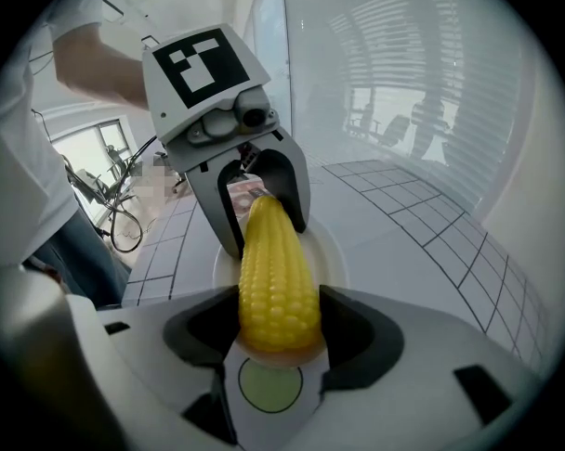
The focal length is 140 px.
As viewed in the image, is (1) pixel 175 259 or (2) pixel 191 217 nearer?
(1) pixel 175 259

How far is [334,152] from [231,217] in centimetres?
63.2

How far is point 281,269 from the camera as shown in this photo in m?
0.086

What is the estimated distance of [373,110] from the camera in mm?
311

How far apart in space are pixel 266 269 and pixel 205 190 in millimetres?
77

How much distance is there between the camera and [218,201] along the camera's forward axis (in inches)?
4.19

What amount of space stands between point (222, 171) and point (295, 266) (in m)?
0.092

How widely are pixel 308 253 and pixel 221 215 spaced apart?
9.2 cm

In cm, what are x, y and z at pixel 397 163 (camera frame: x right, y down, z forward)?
(33.3, -17.5, 31.7)

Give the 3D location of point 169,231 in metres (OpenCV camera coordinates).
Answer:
(-0.190, 0.012, 0.198)

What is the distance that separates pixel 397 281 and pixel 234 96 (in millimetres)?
210

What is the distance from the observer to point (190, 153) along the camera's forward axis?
0.090 m

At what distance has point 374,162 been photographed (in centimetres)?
34.2

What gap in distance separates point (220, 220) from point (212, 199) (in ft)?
0.060

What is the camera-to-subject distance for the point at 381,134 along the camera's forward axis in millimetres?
325

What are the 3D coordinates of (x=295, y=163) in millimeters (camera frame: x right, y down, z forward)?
(12, -60, 128)

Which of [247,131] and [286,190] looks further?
[286,190]

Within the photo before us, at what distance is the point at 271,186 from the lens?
17.1 cm

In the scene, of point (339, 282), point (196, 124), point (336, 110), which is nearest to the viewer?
point (196, 124)

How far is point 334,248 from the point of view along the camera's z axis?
141 millimetres

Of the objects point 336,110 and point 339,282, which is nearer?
point 339,282

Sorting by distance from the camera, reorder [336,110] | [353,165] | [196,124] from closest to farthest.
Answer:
[196,124] → [353,165] → [336,110]

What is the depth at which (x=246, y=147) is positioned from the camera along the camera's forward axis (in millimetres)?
115
